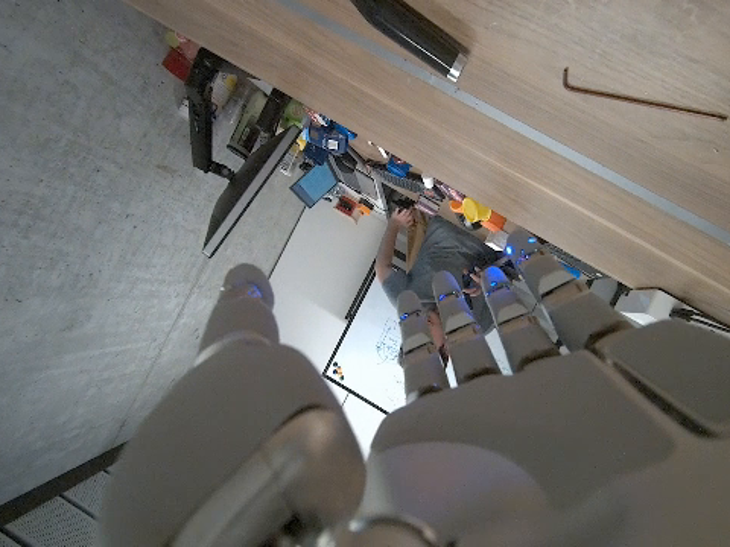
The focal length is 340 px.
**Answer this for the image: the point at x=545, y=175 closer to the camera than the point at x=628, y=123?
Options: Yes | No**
No

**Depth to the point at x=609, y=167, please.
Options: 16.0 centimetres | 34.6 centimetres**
34.6 centimetres

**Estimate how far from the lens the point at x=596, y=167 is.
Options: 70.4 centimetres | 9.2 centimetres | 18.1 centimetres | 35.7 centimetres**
35.7 centimetres

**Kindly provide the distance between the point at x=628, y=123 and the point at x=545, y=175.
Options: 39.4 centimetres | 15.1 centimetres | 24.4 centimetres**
15.1 centimetres

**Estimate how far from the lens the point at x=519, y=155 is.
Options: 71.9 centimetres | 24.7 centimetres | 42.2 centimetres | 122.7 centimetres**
42.2 centimetres

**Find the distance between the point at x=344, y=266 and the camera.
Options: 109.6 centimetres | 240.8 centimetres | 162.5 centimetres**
240.8 centimetres

